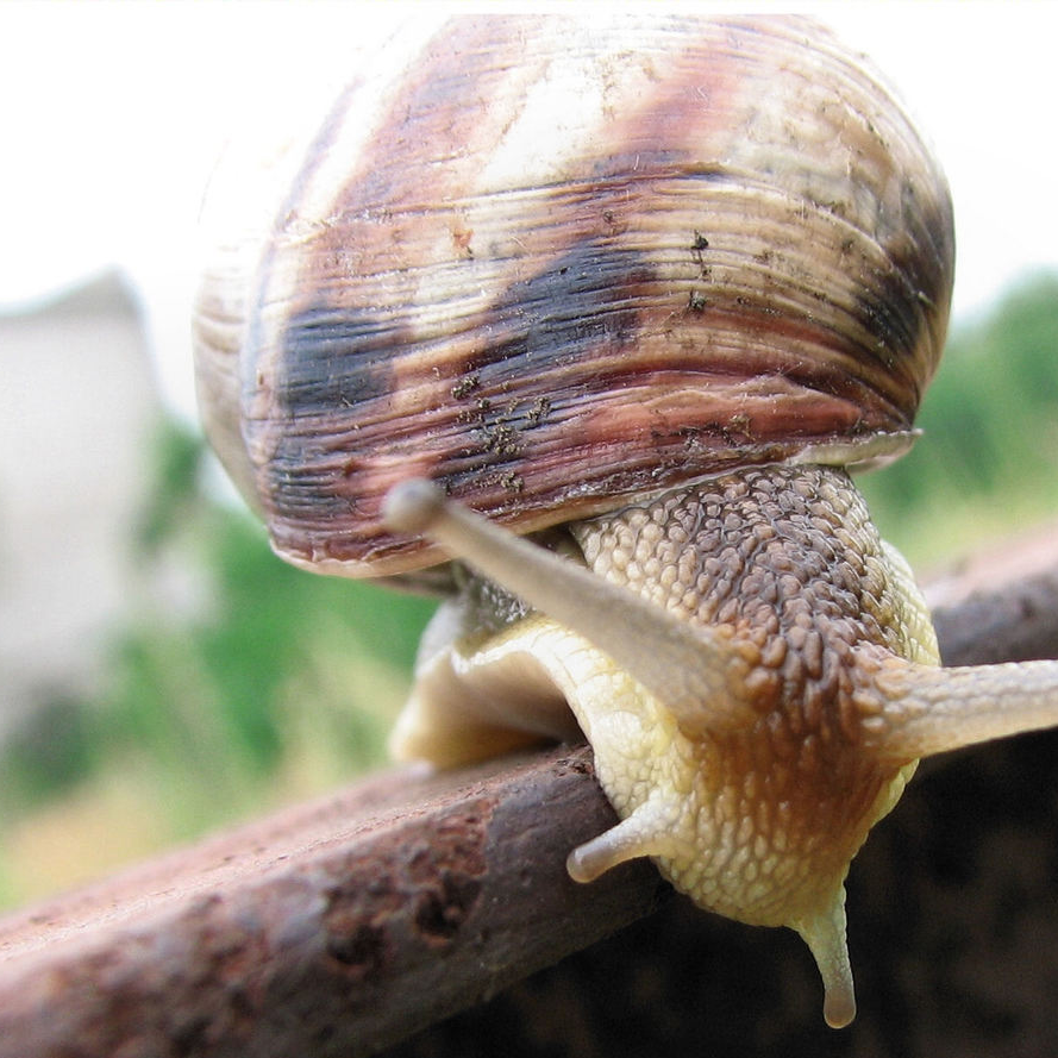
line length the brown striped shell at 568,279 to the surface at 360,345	1.0 cm
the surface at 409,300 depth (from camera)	7.8 cm
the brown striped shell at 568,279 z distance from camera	7.6 cm
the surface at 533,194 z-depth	7.7 cm
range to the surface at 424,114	7.9 cm
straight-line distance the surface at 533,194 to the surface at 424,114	0.7 cm
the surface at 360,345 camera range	7.9 cm
